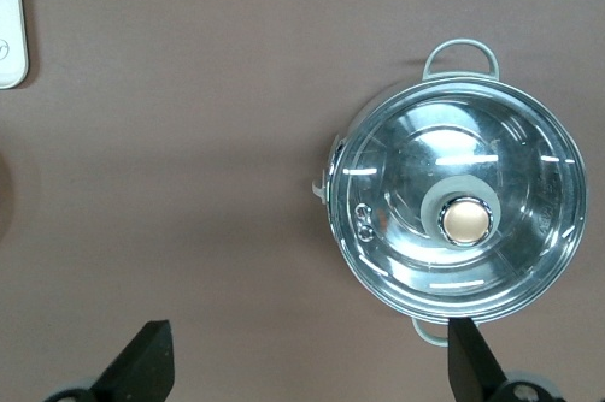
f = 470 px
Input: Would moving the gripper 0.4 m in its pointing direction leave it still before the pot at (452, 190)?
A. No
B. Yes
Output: A
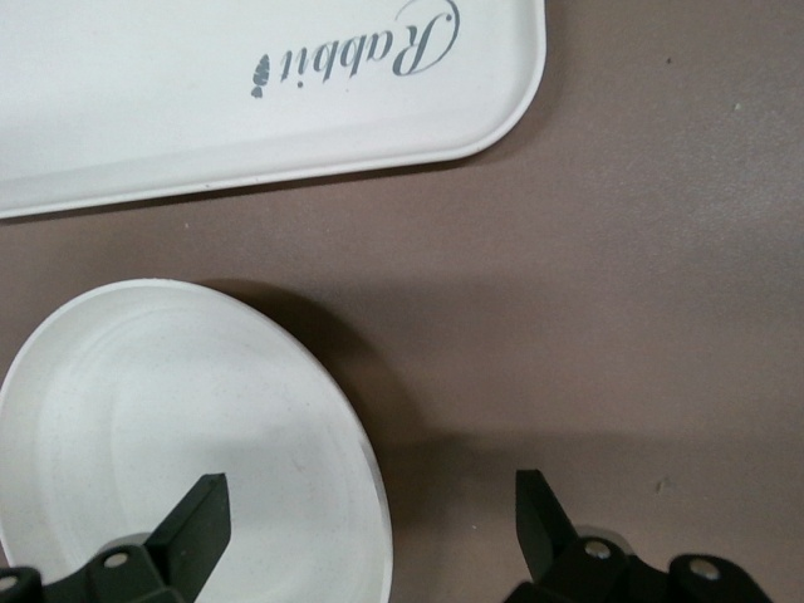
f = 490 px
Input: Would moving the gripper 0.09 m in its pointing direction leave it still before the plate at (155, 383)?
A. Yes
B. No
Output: B
